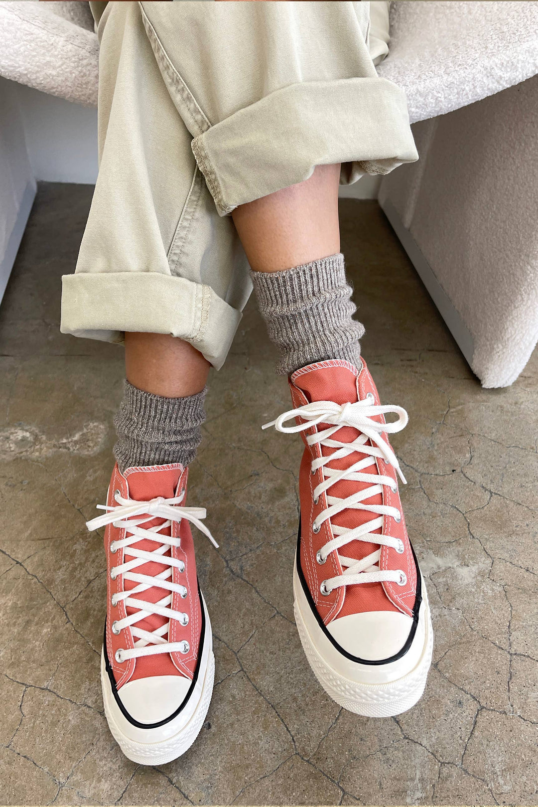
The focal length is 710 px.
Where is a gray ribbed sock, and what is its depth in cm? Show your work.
Pixel: (309, 314)
Opposite edges: (286, 268), (355, 366)
Apparent span = √((355 - 286)² + (366 - 268)²) = 120 px
Physical span ≈ 10.0 cm
Depth = focal length × physical span / apparent span = 710 × 10.0 / 120 = 59.2 cm
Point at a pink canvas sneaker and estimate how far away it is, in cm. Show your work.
Pixel: (355, 546)
Opposite edges: (329, 362), (377, 715)
Apparent span = √((377 - 329)² + (715 - 362)²) = 356 px
Physical span ≈ 29.9 cm
Depth = focal length × physical span / apparent span = 710 × 29.9 / 356 = 59.6 cm
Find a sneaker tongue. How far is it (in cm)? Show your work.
Pixel: (341, 393)
Opposite edges: (327, 362), (365, 594)
Apparent span = √((365 - 327)² + (594 - 362)²) = 235 px
Physical span ≈ 19.9 cm
Depth = focal length × physical span / apparent span = 710 × 19.9 / 235 = 60.1 cm
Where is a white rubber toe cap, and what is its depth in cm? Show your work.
Pixel: (372, 633)
Opposite edges: (331, 634), (409, 632)
Apparent span = √((409 - 331)² + (634 - 632)²) = 78 px
Physical span ≈ 6.2 cm
Depth = focal length × physical span / apparent span = 710 × 6.2 / 78 = 56.4 cm
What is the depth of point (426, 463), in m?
0.821
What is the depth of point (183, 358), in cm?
62.7
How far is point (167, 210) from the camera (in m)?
0.576
